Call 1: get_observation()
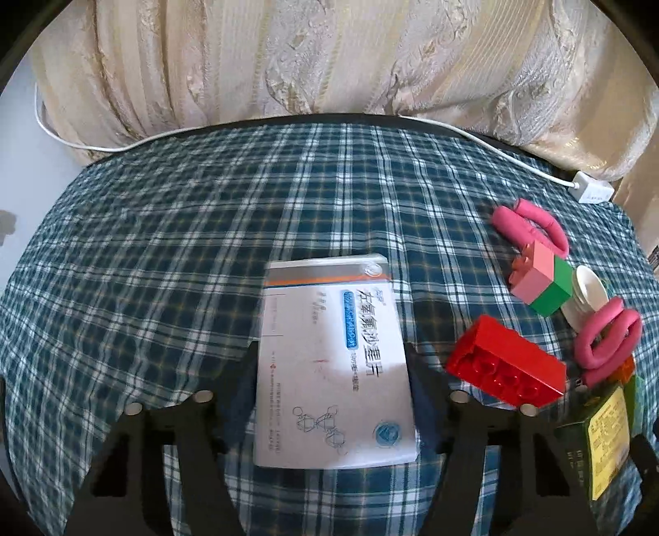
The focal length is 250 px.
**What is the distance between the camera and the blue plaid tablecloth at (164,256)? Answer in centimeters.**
16.5

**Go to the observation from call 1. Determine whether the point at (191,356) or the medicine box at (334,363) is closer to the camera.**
medicine box at (334,363)

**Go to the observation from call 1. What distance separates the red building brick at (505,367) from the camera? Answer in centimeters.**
9.3

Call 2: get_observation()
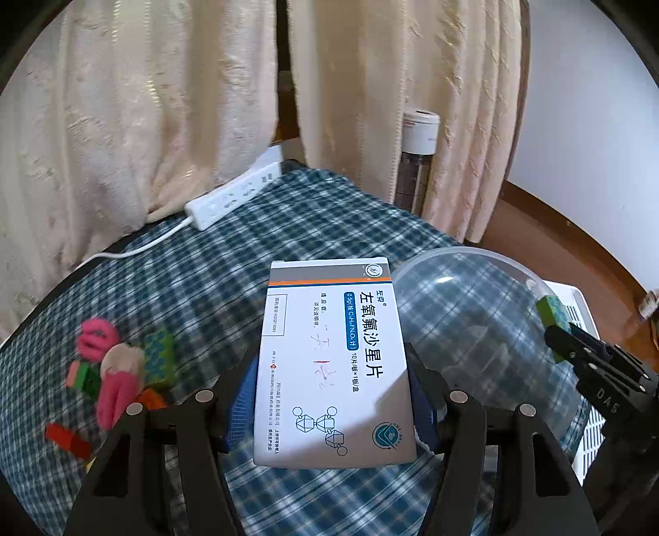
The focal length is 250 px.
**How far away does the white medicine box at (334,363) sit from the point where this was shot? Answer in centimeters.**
9.8

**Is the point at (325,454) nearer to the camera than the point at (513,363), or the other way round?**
point at (325,454)

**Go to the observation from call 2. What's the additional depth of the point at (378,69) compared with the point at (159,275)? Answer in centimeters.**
5.0

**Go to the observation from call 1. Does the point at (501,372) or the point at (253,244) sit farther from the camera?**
point at (253,244)

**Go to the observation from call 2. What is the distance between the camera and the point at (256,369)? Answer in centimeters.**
9.6

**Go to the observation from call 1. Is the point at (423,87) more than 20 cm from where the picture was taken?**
yes

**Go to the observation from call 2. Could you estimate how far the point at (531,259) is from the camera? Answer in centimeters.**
137.1

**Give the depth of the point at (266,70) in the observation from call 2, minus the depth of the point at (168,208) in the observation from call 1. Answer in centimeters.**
7.9

